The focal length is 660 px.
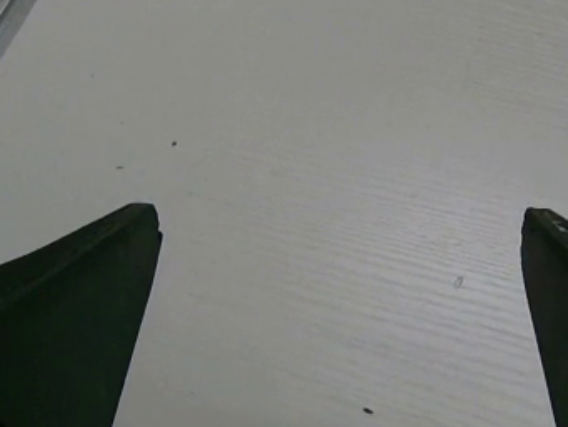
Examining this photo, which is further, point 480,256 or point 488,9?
point 488,9

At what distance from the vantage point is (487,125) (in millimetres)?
305

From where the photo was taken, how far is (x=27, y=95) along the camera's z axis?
342 mm

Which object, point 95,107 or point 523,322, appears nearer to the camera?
point 523,322

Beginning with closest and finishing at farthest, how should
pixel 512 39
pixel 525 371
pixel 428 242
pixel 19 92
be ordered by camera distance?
pixel 525 371 → pixel 428 242 → pixel 512 39 → pixel 19 92

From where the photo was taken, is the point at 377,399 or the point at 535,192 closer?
the point at 377,399

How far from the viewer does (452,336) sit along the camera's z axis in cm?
27.4

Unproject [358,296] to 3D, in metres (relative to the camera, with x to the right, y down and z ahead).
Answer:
(0.033, 0.035, 0.285)

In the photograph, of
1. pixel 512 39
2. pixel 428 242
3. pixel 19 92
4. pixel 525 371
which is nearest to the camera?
pixel 525 371

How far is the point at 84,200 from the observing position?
0.317m

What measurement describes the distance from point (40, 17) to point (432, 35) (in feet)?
0.689

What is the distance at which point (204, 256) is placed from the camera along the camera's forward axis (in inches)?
11.82

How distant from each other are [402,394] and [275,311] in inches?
2.48

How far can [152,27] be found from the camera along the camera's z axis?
348mm

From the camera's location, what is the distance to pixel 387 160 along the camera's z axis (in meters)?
0.305

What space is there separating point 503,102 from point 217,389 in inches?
7.30

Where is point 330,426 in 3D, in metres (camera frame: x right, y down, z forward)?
(0.019, 0.084, 0.269)

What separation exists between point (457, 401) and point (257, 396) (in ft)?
0.265

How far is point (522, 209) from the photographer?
0.945 ft

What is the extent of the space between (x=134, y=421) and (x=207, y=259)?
0.071m

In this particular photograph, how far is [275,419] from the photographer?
0.893 feet

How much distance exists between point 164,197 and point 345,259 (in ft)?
0.294

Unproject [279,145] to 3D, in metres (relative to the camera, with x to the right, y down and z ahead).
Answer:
(-0.002, -0.033, 0.315)
